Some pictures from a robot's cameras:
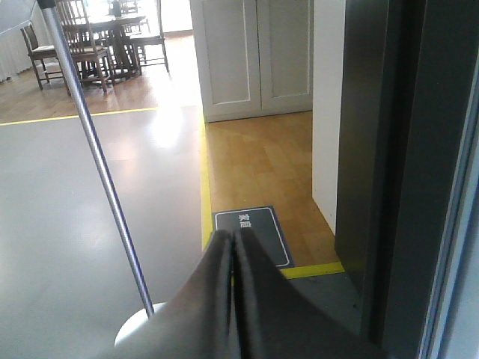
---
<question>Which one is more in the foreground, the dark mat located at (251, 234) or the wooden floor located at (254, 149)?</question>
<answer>The dark mat</answer>
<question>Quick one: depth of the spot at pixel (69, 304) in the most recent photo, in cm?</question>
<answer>About 135cm</answer>
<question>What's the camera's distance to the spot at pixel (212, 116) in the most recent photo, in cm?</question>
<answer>About 282cm</answer>
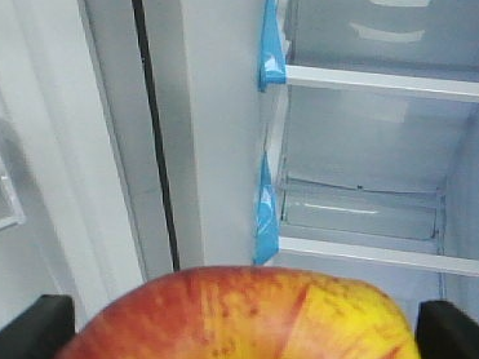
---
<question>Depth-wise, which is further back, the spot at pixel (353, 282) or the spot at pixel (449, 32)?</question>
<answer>The spot at pixel (449, 32)</answer>
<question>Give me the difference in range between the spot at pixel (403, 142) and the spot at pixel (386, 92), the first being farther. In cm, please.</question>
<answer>About 55cm</answer>
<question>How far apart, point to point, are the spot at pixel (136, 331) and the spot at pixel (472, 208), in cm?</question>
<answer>About 101cm</answer>
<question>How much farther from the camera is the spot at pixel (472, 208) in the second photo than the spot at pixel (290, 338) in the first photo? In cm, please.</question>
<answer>96cm</answer>
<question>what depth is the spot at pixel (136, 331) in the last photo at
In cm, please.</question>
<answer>About 9cm</answer>
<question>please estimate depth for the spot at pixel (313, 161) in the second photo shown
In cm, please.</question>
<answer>About 126cm</answer>
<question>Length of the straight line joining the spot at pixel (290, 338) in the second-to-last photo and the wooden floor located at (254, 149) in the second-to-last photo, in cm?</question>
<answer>About 228cm</answer>
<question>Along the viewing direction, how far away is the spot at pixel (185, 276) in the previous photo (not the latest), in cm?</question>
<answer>About 139cm</answer>
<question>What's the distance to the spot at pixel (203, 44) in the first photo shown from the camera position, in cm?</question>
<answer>About 255cm</answer>
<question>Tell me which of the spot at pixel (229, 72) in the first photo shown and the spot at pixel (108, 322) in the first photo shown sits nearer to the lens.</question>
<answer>The spot at pixel (108, 322) in the first photo shown</answer>
